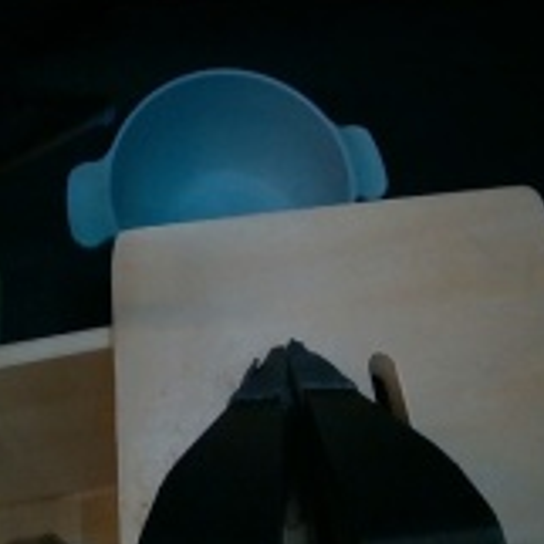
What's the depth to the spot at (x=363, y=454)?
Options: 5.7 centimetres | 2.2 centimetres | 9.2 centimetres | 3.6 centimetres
9.2 centimetres
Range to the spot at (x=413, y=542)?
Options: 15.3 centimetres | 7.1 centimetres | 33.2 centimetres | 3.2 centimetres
7.1 centimetres
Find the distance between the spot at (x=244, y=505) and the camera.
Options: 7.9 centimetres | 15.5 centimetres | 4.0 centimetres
7.9 centimetres
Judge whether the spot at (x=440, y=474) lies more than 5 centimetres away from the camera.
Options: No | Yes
Yes
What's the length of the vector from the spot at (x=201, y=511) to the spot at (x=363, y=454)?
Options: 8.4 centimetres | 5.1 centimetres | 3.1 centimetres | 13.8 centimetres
3.1 centimetres
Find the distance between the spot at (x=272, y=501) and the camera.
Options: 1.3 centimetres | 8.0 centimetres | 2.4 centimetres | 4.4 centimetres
8.0 centimetres
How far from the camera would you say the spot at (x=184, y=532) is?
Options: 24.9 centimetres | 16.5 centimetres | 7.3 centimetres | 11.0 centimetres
7.3 centimetres
